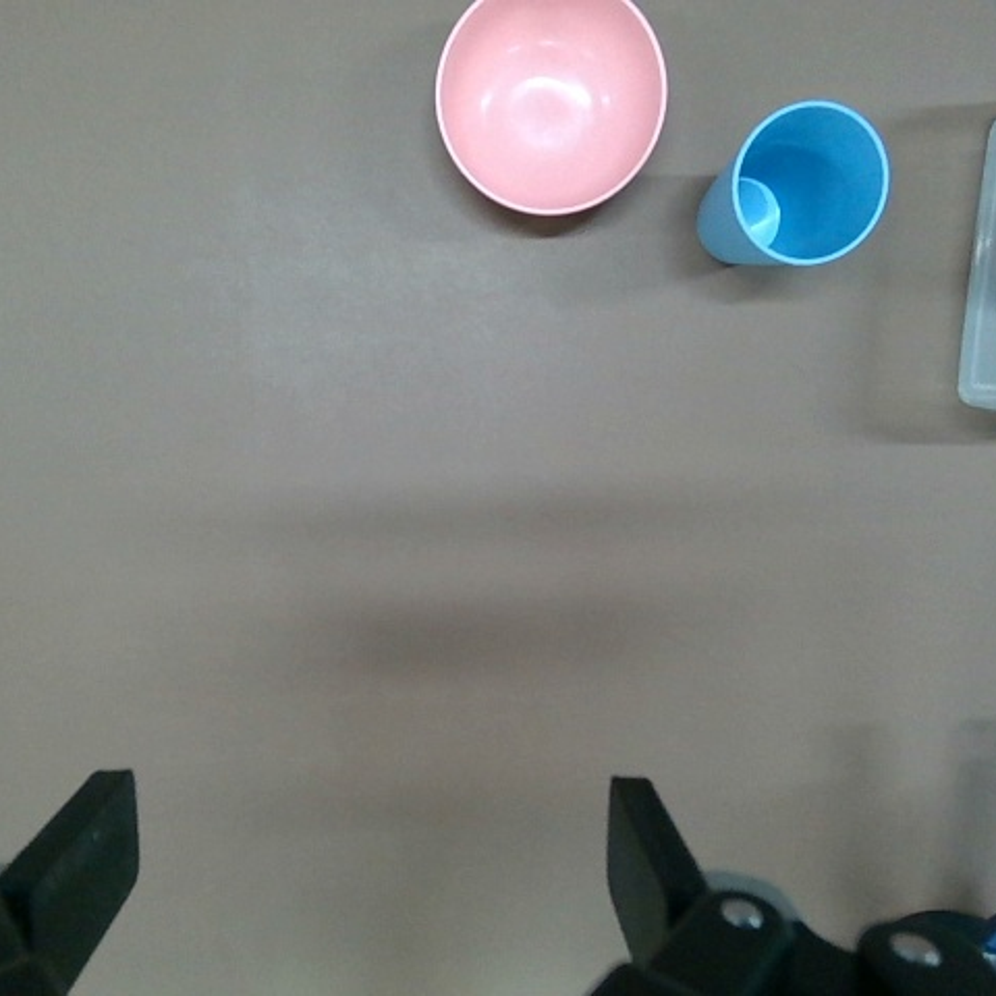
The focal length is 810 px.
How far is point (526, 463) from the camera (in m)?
0.555
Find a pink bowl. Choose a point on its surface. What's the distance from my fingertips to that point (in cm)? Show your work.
Where the fingertips would meet: at (379, 793), depth ≈ 16.4 cm
Pink bowl: at (548, 84), depth ≈ 50.3 cm
Ahead = object depth - fingertip depth = 50.3 - 16.4 = 33.9 cm
Right of the fingertips ≈ 8.4 cm
Down from the fingertips ≈ -32.3 cm
Distance = sqrt(ahead^2 + right^2 + down^2) = sqrt(33.9^2 + 8.4^2 + (-32.3)^2) = 47.6 cm
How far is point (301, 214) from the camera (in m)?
0.530
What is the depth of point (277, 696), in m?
0.583
